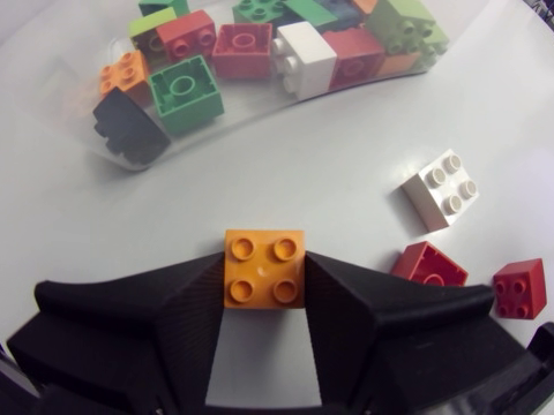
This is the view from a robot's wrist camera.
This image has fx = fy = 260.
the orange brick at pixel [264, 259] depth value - 10.1 cm.
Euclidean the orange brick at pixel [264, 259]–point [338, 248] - 4.0 cm.
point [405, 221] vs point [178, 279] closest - Point [178, 279].
